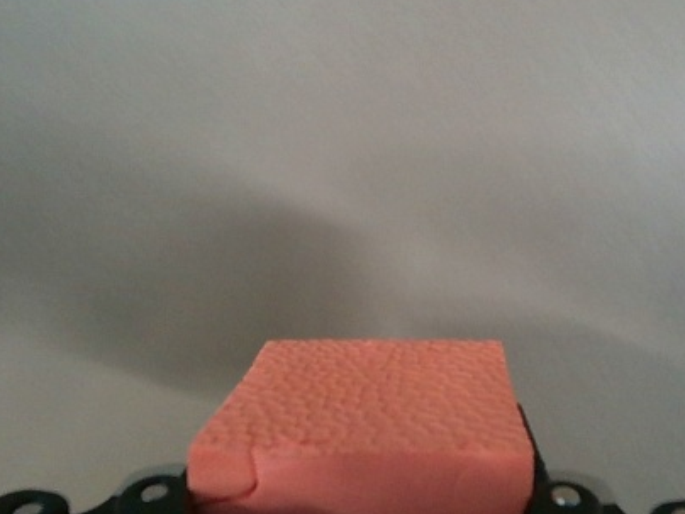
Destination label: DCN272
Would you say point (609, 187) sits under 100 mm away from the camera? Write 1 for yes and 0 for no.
0

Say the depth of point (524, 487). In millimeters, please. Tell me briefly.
115 mm, roughly.

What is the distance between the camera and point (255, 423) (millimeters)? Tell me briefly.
The camera is 126 mm from point (255, 423).

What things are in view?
A textured orange-pink block, black gripper parts with holes, and a plain grey surface.

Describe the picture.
A textured orange-pink block sits at the bottom of the view between black gripper parts, against a plain grey surface with soft shadows.

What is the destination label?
It's DCN272.

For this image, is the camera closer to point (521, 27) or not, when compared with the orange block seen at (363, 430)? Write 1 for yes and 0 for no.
0

